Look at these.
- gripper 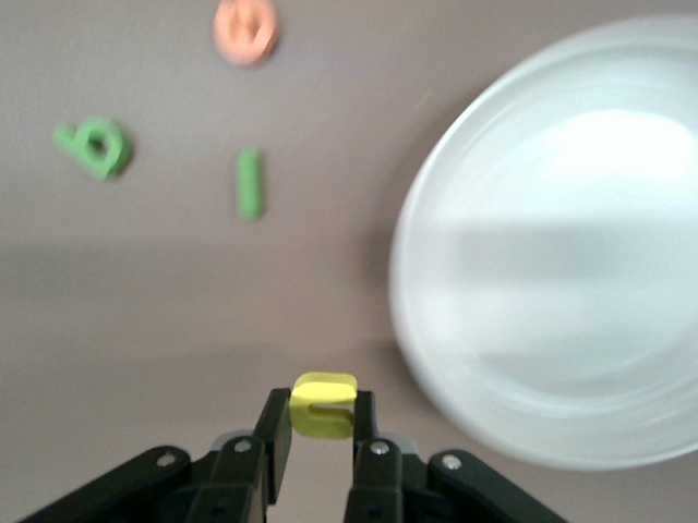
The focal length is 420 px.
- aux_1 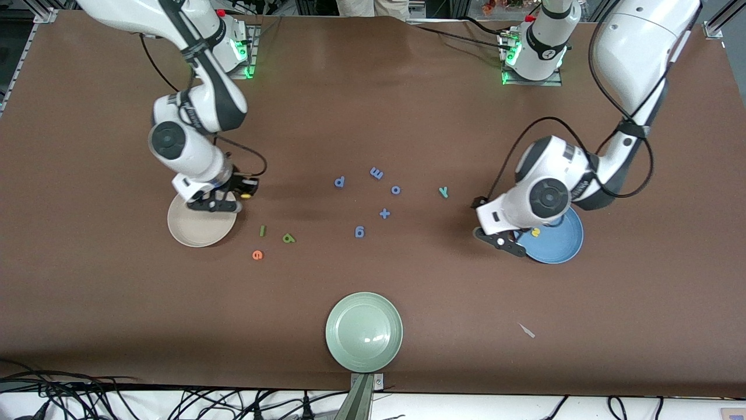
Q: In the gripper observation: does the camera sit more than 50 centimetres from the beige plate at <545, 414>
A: no
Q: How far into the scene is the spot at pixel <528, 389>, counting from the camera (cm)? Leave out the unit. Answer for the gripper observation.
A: 22.0
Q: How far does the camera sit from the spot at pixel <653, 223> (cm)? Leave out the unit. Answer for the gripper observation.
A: 20.1
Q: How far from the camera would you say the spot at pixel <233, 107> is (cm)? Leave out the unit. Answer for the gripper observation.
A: 20.5
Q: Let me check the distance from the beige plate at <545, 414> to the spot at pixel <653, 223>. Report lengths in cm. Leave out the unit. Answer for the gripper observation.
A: 10.9
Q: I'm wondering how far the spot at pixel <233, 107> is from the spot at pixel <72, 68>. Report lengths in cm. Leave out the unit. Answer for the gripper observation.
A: 8.3
